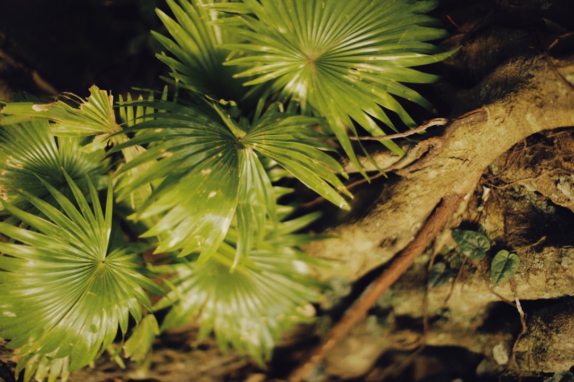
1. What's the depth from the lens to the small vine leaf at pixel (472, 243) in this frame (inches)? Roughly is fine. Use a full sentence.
Measured from the camera, the small vine leaf at pixel (472, 243) is 25 inches away.
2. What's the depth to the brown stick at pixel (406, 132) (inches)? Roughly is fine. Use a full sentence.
The brown stick at pixel (406, 132) sits 22 inches from the camera.
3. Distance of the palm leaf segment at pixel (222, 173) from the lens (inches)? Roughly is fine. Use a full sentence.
The camera depth at the palm leaf segment at pixel (222, 173) is 21 inches.
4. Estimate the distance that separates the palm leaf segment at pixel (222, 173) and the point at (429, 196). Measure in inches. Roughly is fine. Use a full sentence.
distance from the palm leaf segment at pixel (222, 173) to the point at (429, 196) is roughly 13 inches
